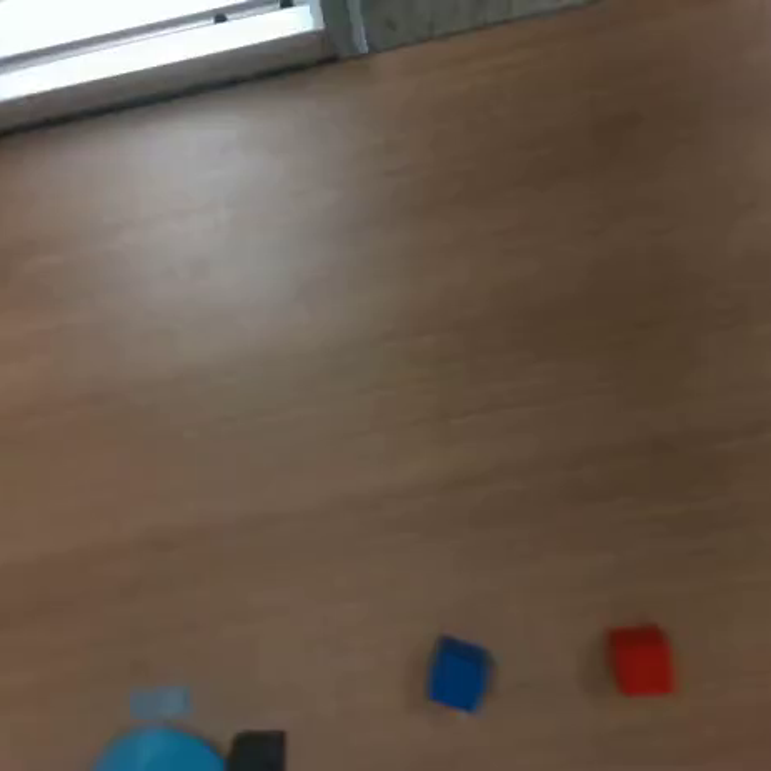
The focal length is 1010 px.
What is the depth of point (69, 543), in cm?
53.8
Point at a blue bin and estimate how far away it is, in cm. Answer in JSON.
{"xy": [157, 761], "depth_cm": 50.0}
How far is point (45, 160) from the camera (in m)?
0.51
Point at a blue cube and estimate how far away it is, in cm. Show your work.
Pixel: (460, 670)
Edges: (450, 706), (468, 642)
Apparent span = √((468 − 450)² + (706 − 642)²) = 66 px
Actual span ≈ 3.4 cm
Distance = focal length × actual span ÷ apparent span = 1010 × 3.4 ÷ 66 = 52.0 cm
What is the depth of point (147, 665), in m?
0.54
